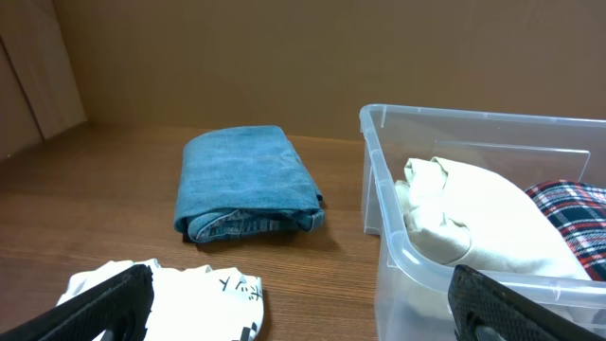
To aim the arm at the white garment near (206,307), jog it 7.7 cm to the left and 13.2 cm down.
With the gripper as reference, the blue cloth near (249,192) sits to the left.
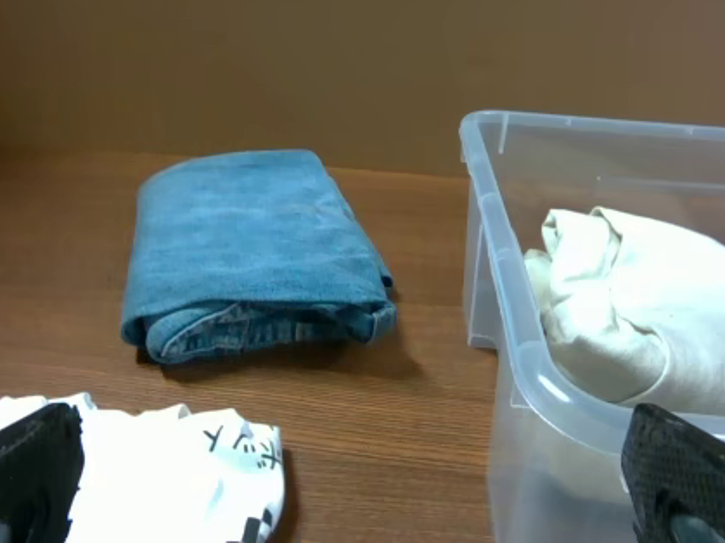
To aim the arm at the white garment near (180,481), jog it 7.7 cm to the left and 13.2 cm down.
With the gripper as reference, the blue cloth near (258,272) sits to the left.
